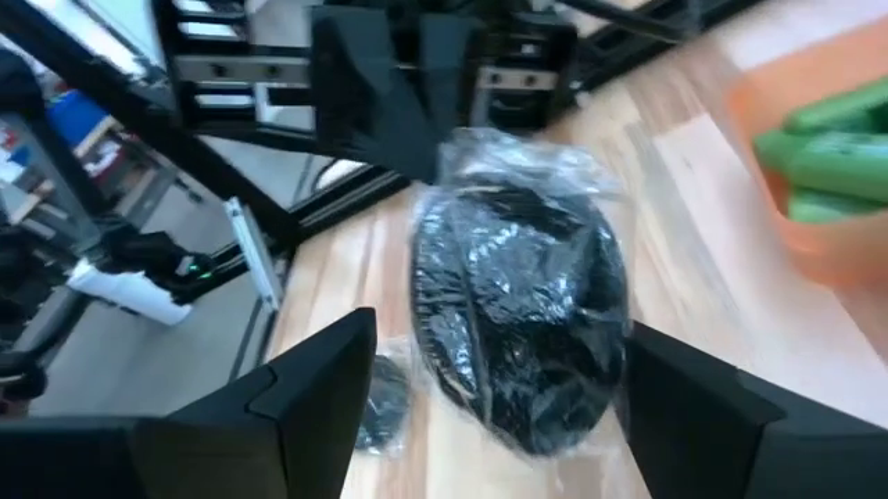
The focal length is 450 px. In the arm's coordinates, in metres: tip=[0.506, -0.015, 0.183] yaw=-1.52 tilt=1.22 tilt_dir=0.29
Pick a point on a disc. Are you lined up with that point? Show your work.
Disc: pixel (521, 312)
Going straight down, the gripper lands: below the picture
Offset right in the picture: about 0.013 m
Offset up in the picture: about -0.006 m, after correcting for the viewing angle (in raw pixels, the point is above the landing spot)
Picture right, in the arm's axes = (cos(yaw), sin(yaw)) = (cos(-1.52), sin(-1.52)) = (0.051, -0.999)
Picture up, in the arm's axes = (-sin(yaw), cos(yaw)) = (0.999, 0.051)
Move = offset right * picture right + offset up * picture up = 0.013 * (0.051, -0.999) + (-0.006) * (0.999, 0.051) = (-0.005, -0.013) m
New position = tip + move = (0.506, -0.015) + (-0.005, -0.013) = (0.501, -0.028) m
Length of the move = sqrt((-0.005)^2 + (-0.013)^2) = 0.014 m
Lined up (within 0.02 m)? 0.014 < 0.02, so yes
